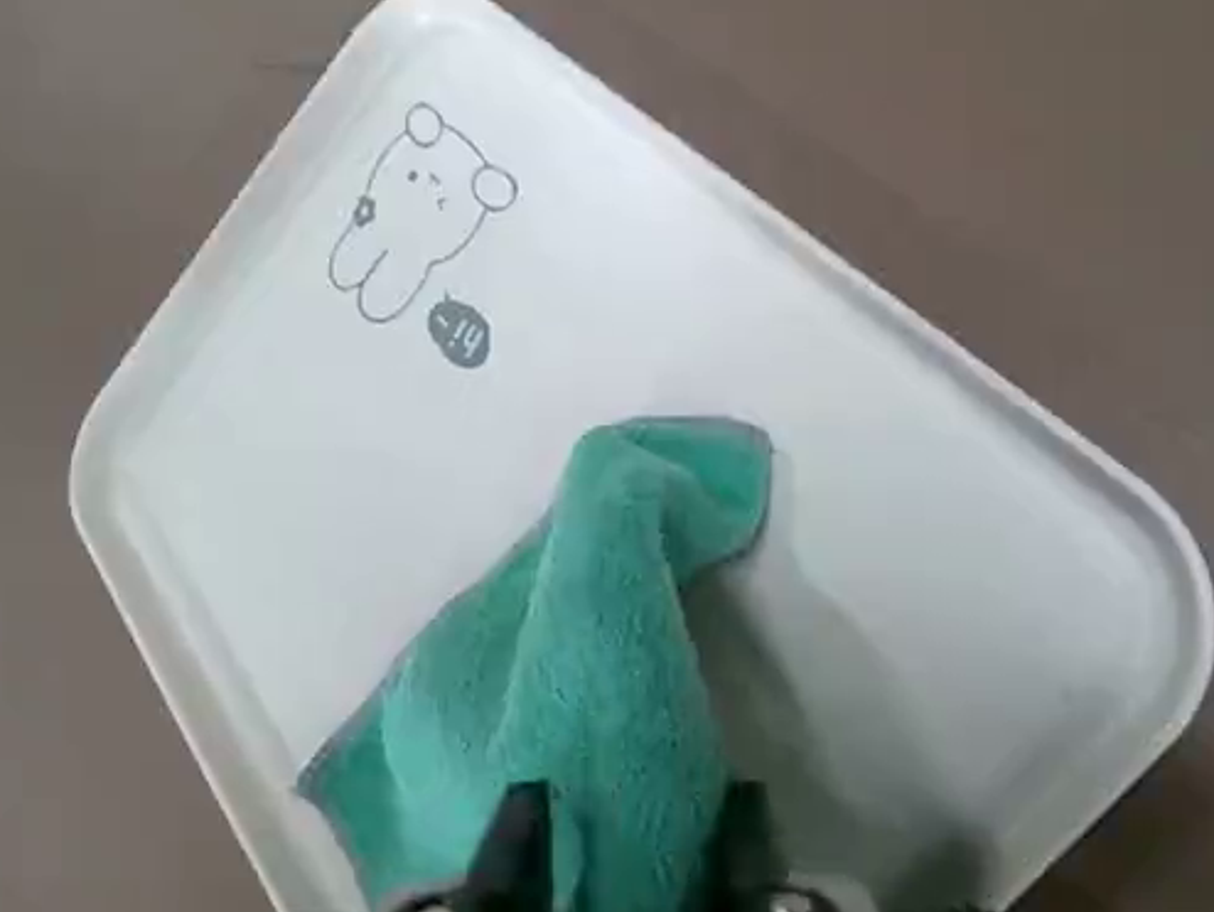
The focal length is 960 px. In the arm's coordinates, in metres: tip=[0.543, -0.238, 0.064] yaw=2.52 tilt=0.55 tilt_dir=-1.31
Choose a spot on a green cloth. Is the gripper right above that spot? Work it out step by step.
Green cloth: pixel (551, 674)
Where the gripper would land: (641, 821)
Gap right in the image ≈ -0.013 m
Gap up in the image ≈ 0.024 m
Image right, in the arm's axes = (cos(yaw), sin(yaw)) = (cos(2.52), sin(2.52)) = (-0.813, 0.582)
Image up, in the arm's axes = (-sin(yaw), cos(yaw)) = (-0.582, -0.813)
Move = gap right * image right + gap up * image up = -0.013 * (-0.813, 0.582) + 0.024 * (-0.582, -0.813) = (-0.003, -0.027) m
Goal = tip + move = (0.543, -0.238) + (-0.003, -0.027) = (0.540, -0.265) m
Length of the move = sqrt((-0.003)^2 + (-0.027)^2) = 0.027 m
Lined up (within 0.02 m)? 0.027 >= 0.02, so no
